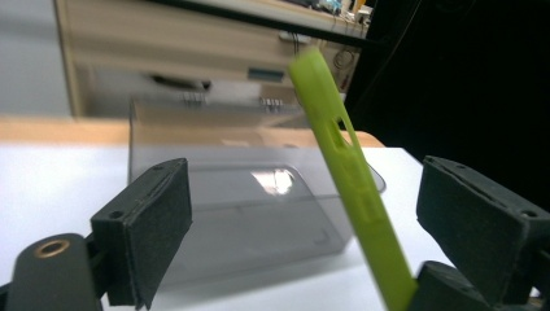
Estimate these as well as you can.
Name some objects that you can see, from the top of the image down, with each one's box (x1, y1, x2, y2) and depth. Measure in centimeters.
1. green plastic strip: [289, 48, 418, 311], 10.8 cm
2. clear plastic container: [128, 101, 352, 284], 35.6 cm

